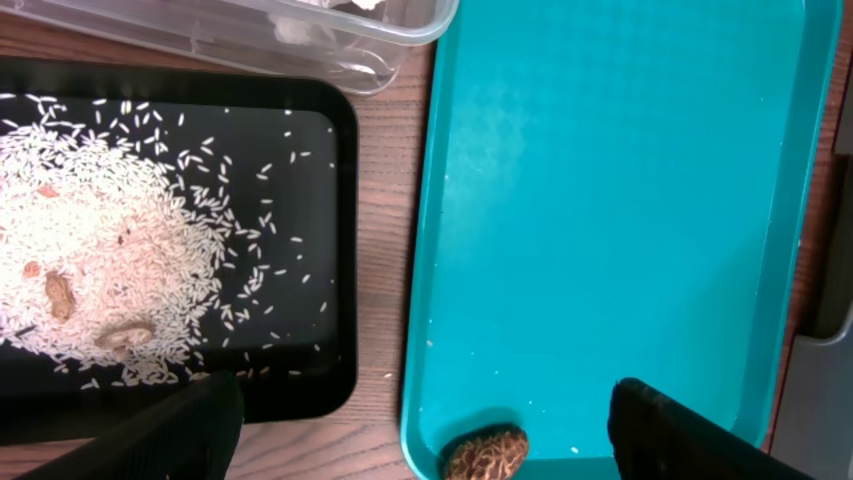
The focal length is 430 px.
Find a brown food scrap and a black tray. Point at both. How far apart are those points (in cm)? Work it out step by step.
Brown food scrap: pixel (487, 459), depth: about 28.0 cm
Black tray: pixel (51, 411), depth: about 24.1 cm
Difference across the image: about 25.4 cm
Depth difference = 28.0 - 24.1 = 3.9 cm
Distance = sqrt(difference across the image^2 + depth difference^2) = sqrt(25.4^2 + 3.9^2) = 25.7 cm
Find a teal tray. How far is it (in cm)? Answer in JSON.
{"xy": [627, 112], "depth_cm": 30.8}
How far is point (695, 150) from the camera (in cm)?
32.3
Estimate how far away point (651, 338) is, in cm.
33.2
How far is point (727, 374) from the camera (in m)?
0.35
